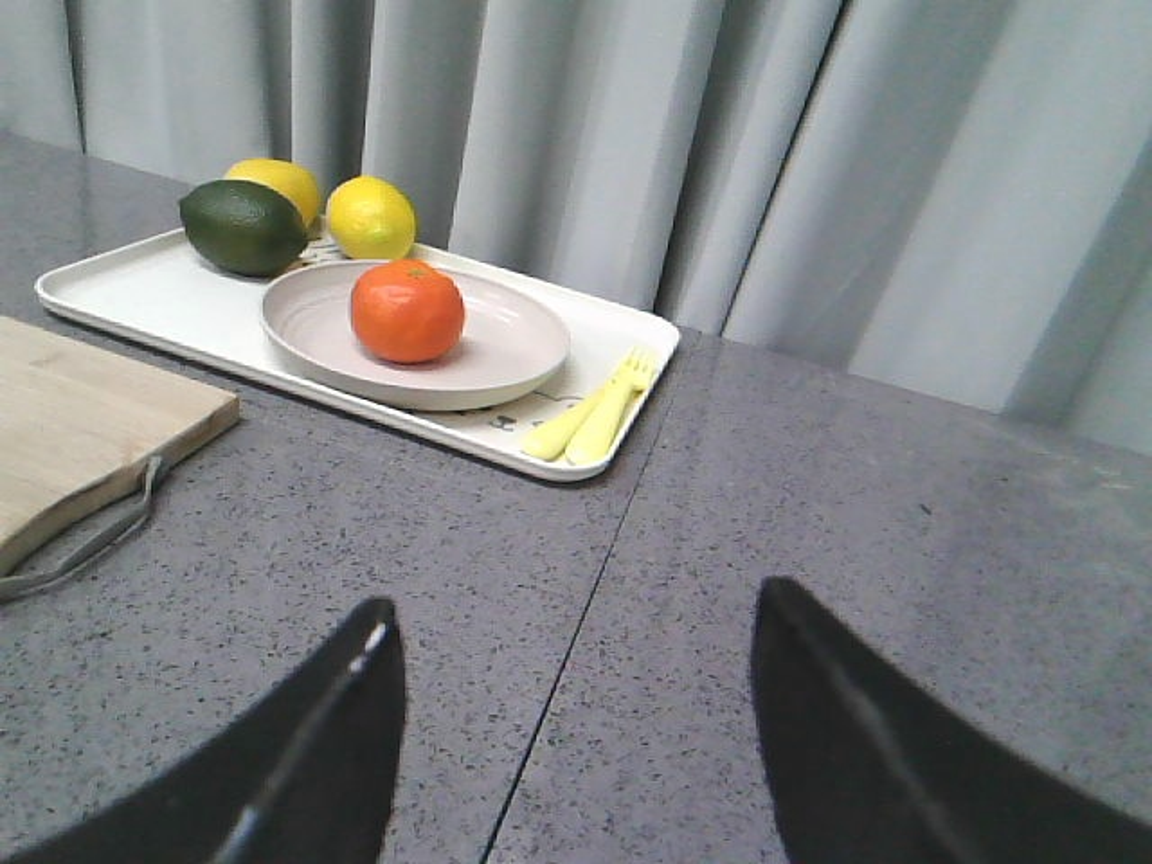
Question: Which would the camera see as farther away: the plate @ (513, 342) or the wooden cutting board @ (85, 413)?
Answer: The plate is the farther one.

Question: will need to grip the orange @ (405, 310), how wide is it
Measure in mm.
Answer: It measures about 70 millimeters.

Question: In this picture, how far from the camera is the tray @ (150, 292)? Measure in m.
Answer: Looks like 0.612 meters.

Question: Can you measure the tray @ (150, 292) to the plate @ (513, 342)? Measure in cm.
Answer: About 25.2 centimeters.

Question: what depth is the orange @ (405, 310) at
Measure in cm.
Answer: It's roughly 54.2 centimeters from the lens.

